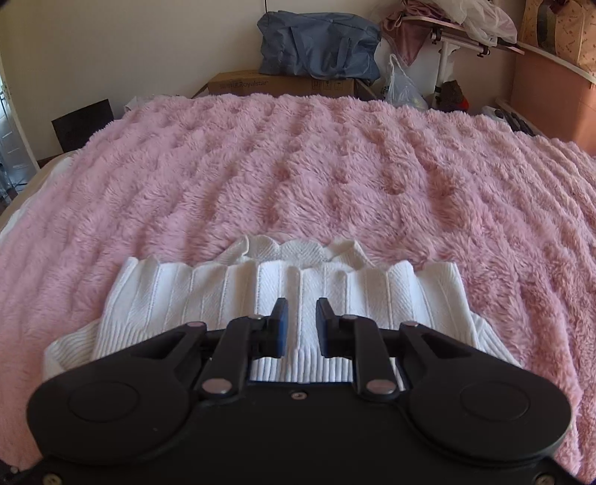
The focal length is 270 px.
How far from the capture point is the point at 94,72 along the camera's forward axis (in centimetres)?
118.2

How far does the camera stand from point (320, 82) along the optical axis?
104.6 centimetres

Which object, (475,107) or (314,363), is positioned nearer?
(314,363)

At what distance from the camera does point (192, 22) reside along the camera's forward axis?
104.1 centimetres

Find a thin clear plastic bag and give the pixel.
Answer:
(404, 90)

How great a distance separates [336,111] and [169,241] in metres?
0.415

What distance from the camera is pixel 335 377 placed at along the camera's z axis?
171 mm

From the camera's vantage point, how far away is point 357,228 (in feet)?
0.881

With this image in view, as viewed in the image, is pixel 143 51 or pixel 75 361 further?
pixel 143 51

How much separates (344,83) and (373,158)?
86.8cm

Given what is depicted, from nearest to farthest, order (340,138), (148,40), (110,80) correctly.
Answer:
(340,138)
(148,40)
(110,80)

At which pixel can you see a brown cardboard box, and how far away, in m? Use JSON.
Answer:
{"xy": [279, 87], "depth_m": 1.086}

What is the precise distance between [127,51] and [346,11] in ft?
4.108

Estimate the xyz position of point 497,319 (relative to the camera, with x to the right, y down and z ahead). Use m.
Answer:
(0.170, 0.068, 0.186)

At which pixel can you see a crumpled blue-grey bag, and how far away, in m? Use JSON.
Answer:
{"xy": [320, 41], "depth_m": 0.933}

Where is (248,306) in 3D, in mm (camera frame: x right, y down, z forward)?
(-39, 51, 208)

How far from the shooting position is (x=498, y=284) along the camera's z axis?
208 mm

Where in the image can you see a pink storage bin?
[551,101]

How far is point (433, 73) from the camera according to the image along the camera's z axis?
1039mm

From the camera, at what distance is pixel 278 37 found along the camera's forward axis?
91.8 cm

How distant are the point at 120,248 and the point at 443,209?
360 millimetres
